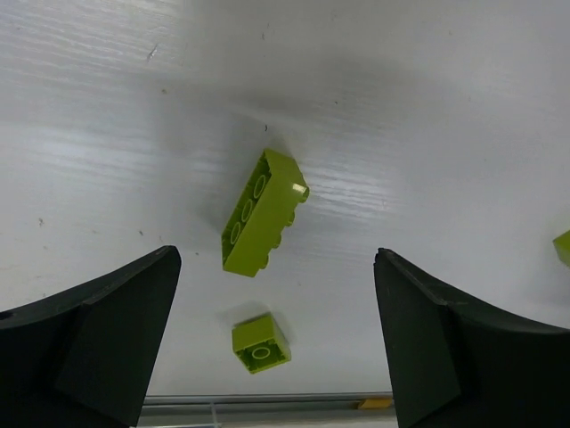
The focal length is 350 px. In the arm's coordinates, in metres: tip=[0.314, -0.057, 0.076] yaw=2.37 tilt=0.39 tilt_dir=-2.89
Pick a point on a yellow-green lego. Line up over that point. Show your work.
Yellow-green lego: at (276, 186)
Going straight down, the gripper lands at: (260, 217)
Error right in the picture ≈ 0.007 m
Error up in the picture ≈ 0.017 m
Picture right, in the arm's axes = (cos(yaw), sin(yaw)) = (cos(2.37), sin(2.37)) = (-0.717, 0.697)
Picture up, in the arm's axes = (-sin(yaw), cos(yaw)) = (-0.697, -0.717)
Move = error right · picture right + error up · picture up = 0.007 · (-0.717, 0.697) + 0.017 · (-0.697, -0.717) = (-0.017, -0.007) m
New position = tip + move = (0.314, -0.057) + (-0.017, -0.007) = (0.297, -0.064) m
Length of the move = √((-0.017)² + (-0.007)²) = 0.018 m
Lined up already (within 0.02 m)? 0.018 < 0.02, so yes
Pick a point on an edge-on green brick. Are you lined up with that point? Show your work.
Edge-on green brick: at (563, 241)
Going straight down, the gripper lands at: (260, 217)
Error right in the picture ≈ 0.237 m
Error up in the picture ≈ -0.064 m
Picture right, in the arm's axes = (cos(yaw), sin(yaw)) = (cos(2.37), sin(2.37)) = (-0.717, 0.697)
Picture up, in the arm's axes = (-sin(yaw), cos(yaw)) = (-0.697, -0.717)
Move = error right · picture right + error up · picture up = 0.237 · (-0.717, 0.697) + (-0.064) · (-0.697, -0.717) = (-0.125, 0.211) m
New position = tip + move = (0.314, -0.057) + (-0.125, 0.211) = (0.189, 0.154) m
Length of the move = √((-0.125)² + 0.211²) = 0.245 m
Lined up (within 0.02 m)? 0.245 ≥ 0.02, so no
